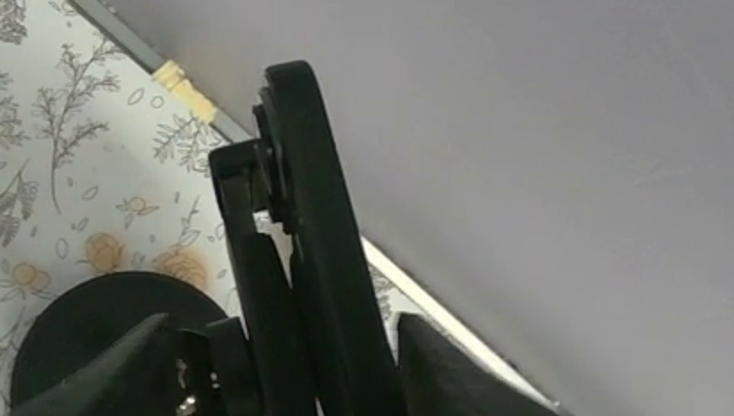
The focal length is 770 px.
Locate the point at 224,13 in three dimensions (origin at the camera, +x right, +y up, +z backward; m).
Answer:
(-0.068, 0.092, -0.361)

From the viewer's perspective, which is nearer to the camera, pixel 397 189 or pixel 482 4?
pixel 482 4

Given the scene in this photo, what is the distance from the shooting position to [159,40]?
0.402m

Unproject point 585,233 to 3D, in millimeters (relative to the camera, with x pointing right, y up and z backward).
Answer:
(90, -11, -330)

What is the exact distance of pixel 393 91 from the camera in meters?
0.331

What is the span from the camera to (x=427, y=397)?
0.389 feet

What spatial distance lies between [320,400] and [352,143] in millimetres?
246

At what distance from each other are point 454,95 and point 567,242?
8.6 cm

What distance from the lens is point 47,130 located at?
1.213 feet

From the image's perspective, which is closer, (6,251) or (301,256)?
(301,256)

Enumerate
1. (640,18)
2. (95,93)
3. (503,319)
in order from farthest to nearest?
(503,319), (95,93), (640,18)

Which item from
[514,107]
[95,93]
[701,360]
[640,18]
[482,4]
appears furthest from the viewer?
[95,93]

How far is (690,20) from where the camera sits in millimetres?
221

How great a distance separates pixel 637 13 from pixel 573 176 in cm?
8.8

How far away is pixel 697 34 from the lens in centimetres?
22.3

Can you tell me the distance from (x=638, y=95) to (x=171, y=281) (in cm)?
22.3

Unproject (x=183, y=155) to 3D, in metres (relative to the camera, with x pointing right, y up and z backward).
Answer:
(-0.095, 0.027, -0.391)

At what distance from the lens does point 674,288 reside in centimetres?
32.3

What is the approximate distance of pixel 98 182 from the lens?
37.3 cm

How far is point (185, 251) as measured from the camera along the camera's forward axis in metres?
0.381

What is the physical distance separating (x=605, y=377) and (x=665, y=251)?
13.4 cm

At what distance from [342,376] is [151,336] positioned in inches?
1.31

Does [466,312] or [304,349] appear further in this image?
[466,312]
